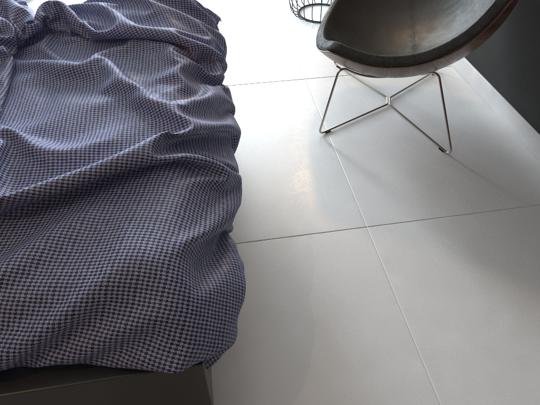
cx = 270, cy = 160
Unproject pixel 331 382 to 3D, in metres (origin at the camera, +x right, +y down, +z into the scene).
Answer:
(0.17, 0.63, 1.32)

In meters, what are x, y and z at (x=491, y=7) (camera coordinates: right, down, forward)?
(0.81, -0.56, 1.69)

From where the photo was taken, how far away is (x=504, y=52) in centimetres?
219

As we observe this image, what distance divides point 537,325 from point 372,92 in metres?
1.36

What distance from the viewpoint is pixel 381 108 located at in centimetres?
234

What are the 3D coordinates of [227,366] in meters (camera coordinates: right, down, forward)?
(-0.12, 0.60, 1.35)

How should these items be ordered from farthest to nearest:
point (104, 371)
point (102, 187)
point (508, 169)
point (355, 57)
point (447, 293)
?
point (508, 169), point (355, 57), point (447, 293), point (102, 187), point (104, 371)

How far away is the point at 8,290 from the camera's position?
99 cm

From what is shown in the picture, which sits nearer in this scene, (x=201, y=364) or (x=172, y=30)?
(x=201, y=364)

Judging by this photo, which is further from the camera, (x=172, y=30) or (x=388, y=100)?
(x=388, y=100)

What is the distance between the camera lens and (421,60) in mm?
1786

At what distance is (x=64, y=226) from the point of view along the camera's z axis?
1.08 meters

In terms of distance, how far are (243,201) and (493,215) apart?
969 mm

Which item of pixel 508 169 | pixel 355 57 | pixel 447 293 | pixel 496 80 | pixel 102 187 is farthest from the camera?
pixel 496 80

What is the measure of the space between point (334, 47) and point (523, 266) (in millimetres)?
1065

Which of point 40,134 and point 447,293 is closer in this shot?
point 40,134

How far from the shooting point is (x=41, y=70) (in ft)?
5.14

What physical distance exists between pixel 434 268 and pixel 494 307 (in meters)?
0.21

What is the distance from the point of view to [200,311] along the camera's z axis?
39.7 inches

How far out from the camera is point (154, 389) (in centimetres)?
106

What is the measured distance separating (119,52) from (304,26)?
1705 millimetres

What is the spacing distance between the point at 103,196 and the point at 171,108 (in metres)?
0.32

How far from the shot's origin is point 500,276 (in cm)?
159
